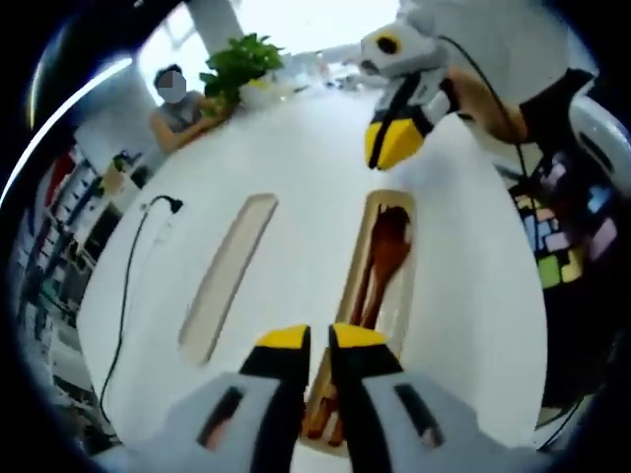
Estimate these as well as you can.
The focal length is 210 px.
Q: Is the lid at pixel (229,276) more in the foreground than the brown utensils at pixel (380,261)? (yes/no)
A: No
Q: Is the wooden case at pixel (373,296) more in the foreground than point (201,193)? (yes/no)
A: Yes
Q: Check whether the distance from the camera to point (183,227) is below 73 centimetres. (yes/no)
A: Yes
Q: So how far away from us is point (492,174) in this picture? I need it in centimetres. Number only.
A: 20.5
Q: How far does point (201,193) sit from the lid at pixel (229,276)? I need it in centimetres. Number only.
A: 25.6
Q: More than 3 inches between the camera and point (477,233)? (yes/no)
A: Yes
